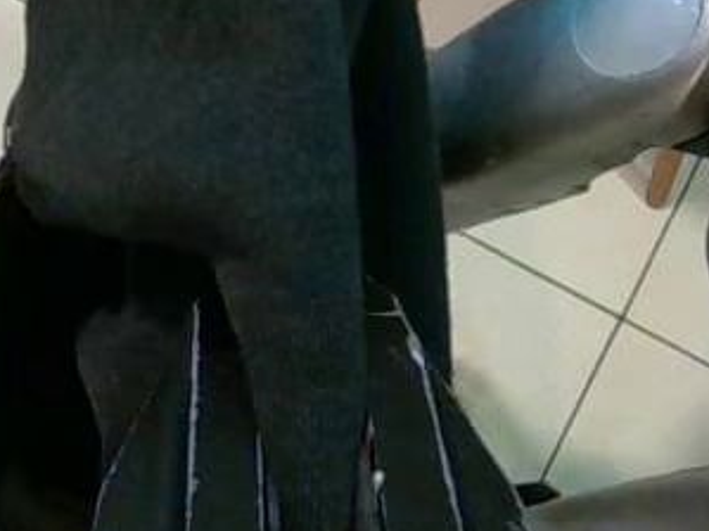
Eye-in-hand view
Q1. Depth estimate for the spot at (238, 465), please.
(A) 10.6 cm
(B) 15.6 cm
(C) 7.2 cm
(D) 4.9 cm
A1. C

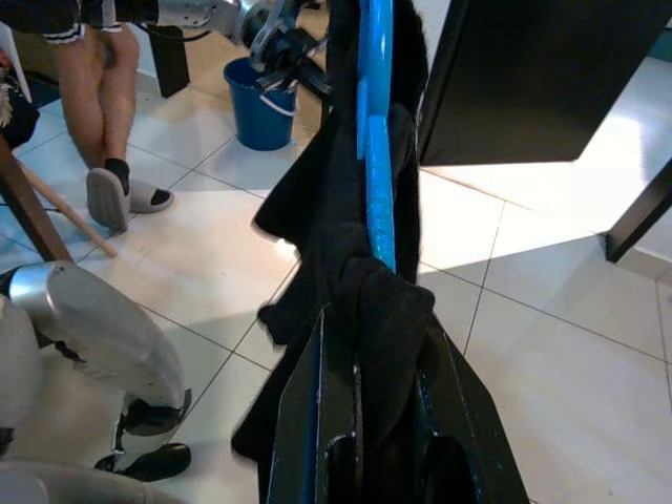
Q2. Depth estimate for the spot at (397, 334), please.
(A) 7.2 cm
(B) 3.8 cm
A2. A

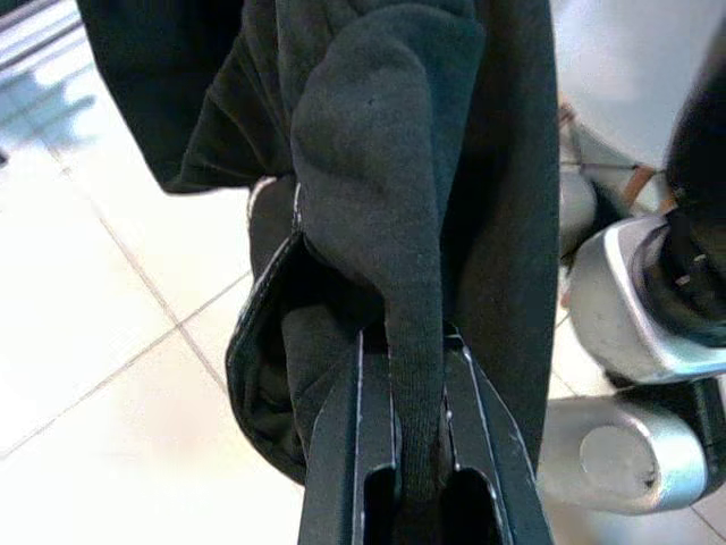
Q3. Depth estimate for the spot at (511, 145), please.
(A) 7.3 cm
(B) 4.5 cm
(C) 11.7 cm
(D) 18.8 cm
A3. C

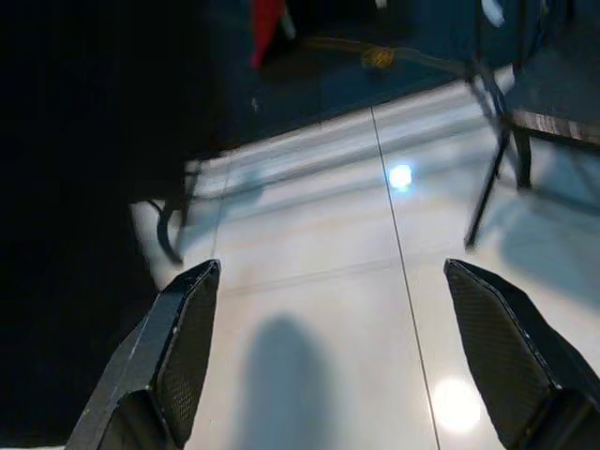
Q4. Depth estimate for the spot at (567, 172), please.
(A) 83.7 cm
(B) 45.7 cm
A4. A

